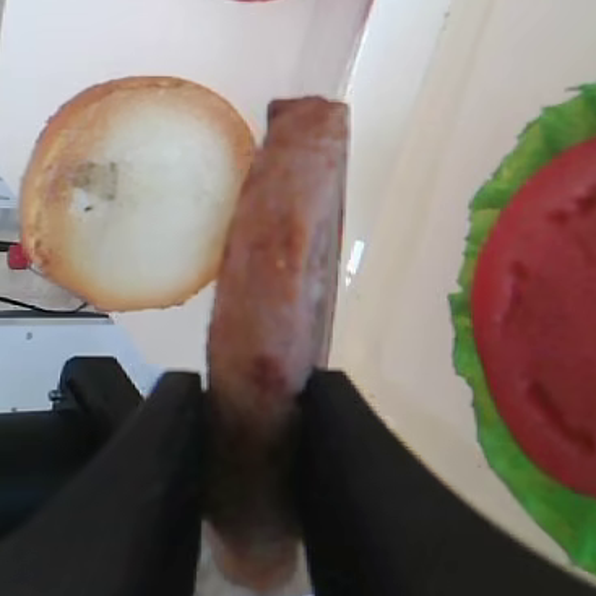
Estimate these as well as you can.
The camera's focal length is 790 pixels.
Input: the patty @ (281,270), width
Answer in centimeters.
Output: 1.7 centimeters
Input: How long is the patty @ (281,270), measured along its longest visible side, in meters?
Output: 0.075 meters
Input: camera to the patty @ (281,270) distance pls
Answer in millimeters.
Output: 110 millimeters
